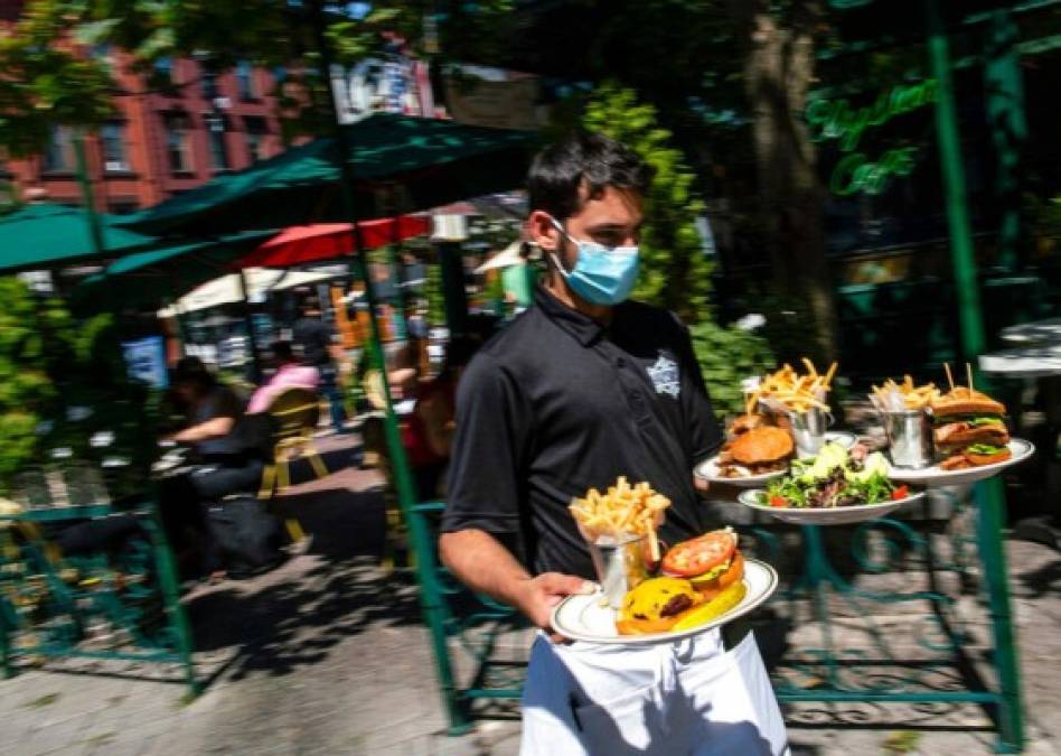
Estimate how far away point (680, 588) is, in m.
1.801
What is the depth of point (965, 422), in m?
2.430
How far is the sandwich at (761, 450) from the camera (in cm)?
242.4
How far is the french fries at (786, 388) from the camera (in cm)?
249.8
